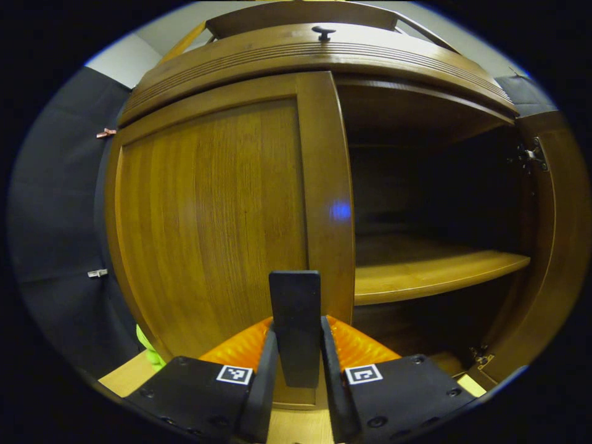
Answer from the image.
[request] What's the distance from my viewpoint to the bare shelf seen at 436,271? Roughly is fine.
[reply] 0.17 metres.
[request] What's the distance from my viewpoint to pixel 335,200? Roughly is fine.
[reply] 0.13 metres.
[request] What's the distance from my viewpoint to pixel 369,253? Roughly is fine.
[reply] 0.29 metres.
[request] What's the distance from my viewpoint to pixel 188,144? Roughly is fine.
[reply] 0.14 metres.
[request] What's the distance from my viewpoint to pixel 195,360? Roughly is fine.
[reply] 0.06 metres.
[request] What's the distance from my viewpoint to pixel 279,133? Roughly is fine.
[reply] 0.13 metres.
